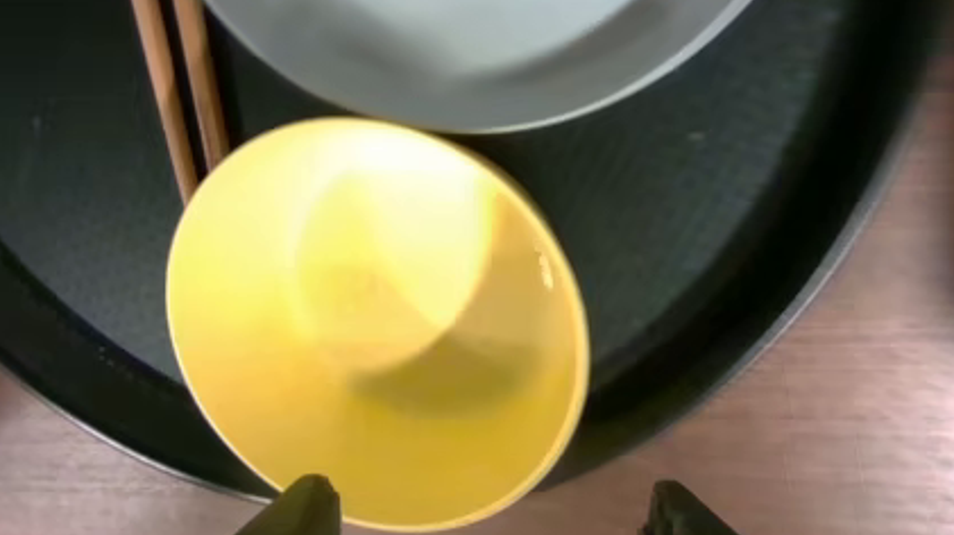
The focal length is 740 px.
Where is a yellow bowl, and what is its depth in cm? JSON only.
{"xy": [379, 325], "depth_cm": 24.5}
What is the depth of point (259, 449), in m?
0.22
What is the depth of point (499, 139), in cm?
22.0
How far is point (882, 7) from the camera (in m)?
0.18
